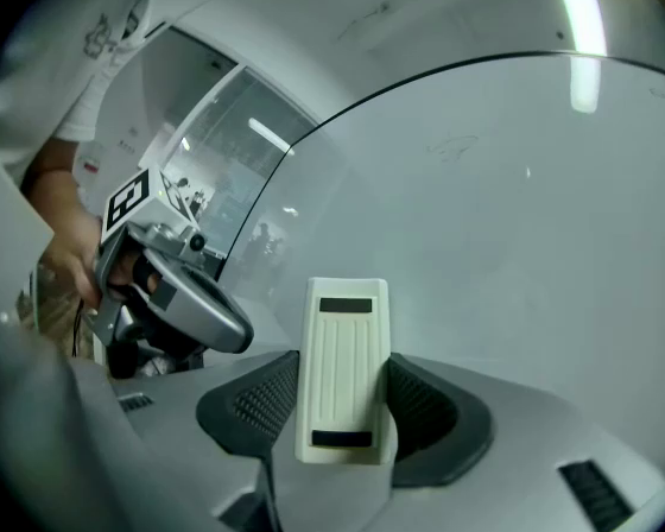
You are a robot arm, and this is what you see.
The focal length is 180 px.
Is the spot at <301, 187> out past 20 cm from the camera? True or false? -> true
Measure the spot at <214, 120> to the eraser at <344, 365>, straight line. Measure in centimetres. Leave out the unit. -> 173.4
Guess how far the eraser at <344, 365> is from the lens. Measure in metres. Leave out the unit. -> 0.106
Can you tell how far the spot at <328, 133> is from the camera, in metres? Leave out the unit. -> 0.428
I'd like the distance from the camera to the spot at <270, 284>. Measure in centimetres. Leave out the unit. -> 30.4
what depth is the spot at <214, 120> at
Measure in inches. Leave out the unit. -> 40.2
